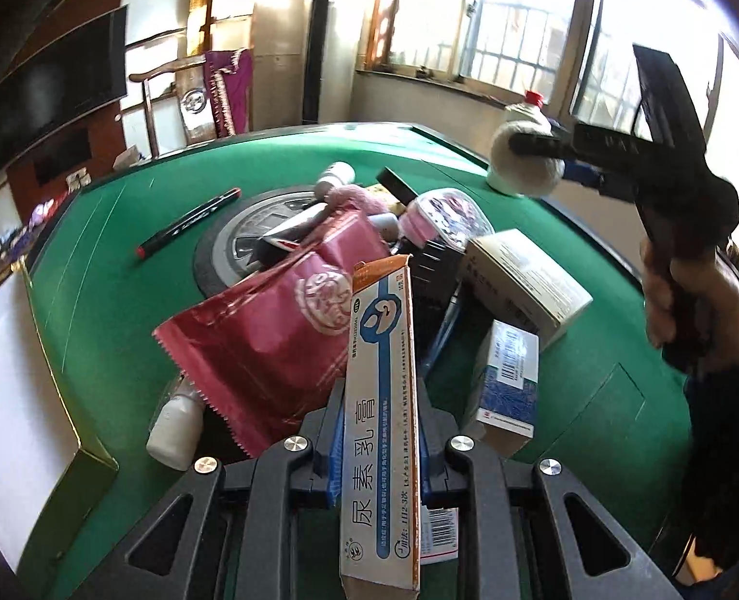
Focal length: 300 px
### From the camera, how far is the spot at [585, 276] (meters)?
0.304m.

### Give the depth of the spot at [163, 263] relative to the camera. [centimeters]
23.7cm.

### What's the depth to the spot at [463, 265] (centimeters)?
23.6cm.

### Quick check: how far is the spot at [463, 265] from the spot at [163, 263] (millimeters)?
279mm.

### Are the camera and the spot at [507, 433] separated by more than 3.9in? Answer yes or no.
Yes.

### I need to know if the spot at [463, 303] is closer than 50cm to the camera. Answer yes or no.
Yes.

